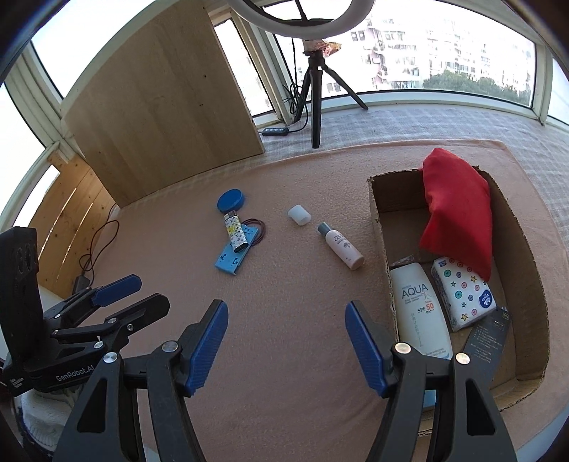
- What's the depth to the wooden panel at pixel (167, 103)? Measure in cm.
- 34.2 centimetres
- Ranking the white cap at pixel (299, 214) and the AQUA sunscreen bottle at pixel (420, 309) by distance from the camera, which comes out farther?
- the white cap
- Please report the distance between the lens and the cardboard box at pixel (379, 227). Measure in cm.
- 19.0 centimetres
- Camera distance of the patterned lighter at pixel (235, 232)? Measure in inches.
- 12.2 inches
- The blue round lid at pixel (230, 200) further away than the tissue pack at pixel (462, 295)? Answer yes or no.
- yes
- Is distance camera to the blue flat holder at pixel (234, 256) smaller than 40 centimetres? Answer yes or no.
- yes
